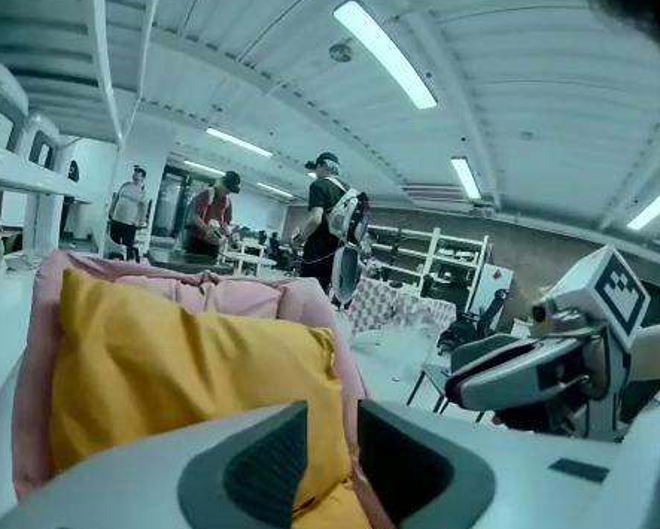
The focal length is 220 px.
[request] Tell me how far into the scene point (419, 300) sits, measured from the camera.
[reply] 176.3 cm
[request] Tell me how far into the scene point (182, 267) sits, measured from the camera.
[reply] 147.7 cm
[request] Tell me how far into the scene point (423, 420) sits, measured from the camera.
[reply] 6.8 cm
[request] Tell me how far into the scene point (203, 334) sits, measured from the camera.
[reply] 29.3 cm
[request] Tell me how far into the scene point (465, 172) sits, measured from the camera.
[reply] 274.2 cm
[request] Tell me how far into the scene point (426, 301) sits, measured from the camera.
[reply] 176.3 cm
